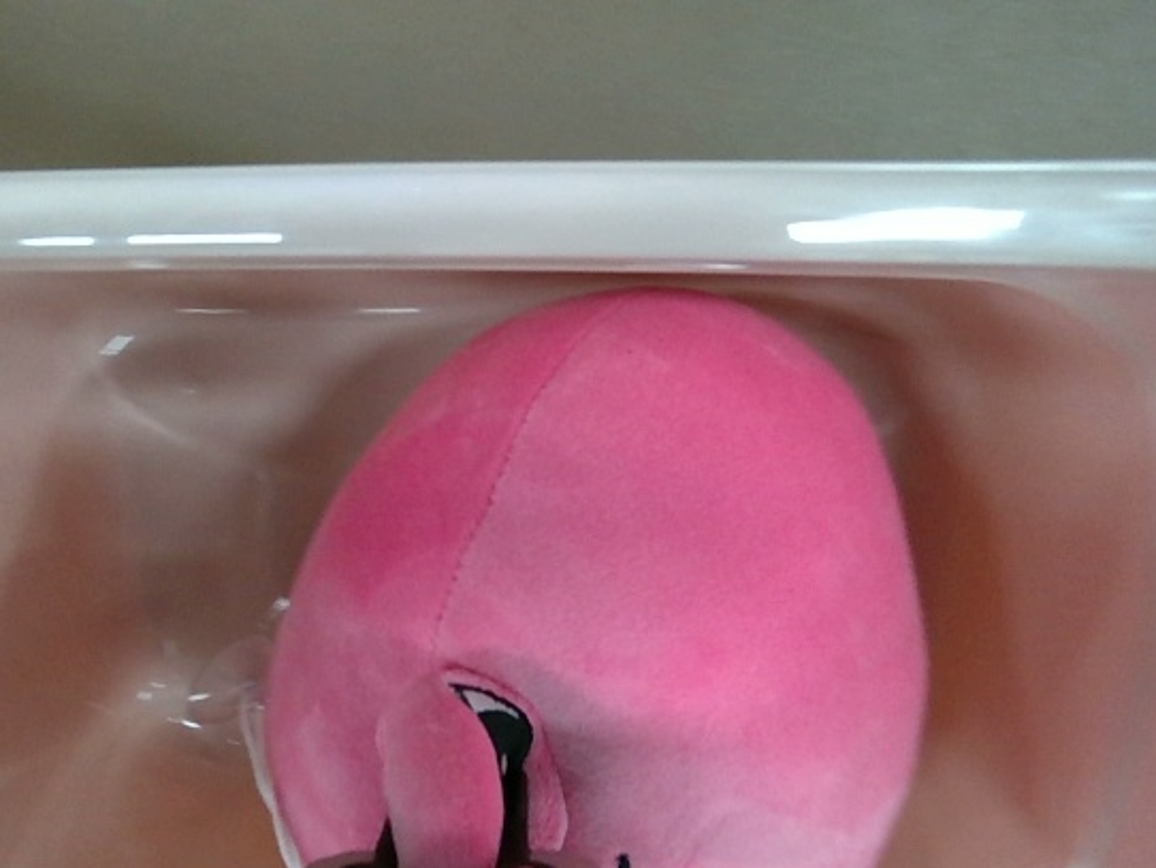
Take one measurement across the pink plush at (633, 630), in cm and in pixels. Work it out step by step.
Physical size ≈ 14.3 cm
Edge pixels: (267, 723), (908, 562)
Size in pixels = √((908 - 267)² + (723 - 562)²) = 661 px
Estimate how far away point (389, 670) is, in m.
0.152
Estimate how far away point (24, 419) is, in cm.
25.3
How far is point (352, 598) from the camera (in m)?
0.167
